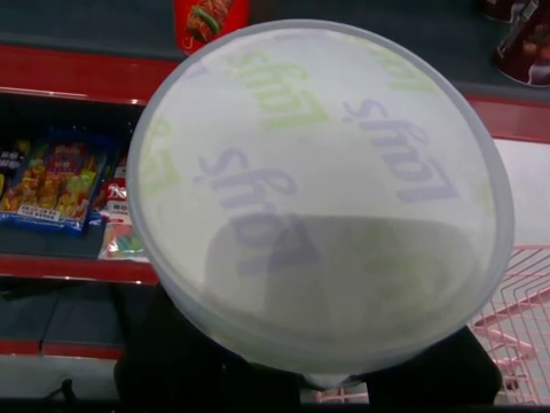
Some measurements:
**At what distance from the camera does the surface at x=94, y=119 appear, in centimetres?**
Roughly 77 cm from the viewpoint.

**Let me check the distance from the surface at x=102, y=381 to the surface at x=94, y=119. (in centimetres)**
Roughly 67 cm.

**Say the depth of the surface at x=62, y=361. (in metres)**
Its depth is about 0.97 m.

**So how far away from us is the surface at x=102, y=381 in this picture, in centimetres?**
The camera is 96 cm from the surface at x=102, y=381.

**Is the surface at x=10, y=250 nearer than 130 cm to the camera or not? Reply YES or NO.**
YES

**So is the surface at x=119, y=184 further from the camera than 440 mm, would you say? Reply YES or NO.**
YES

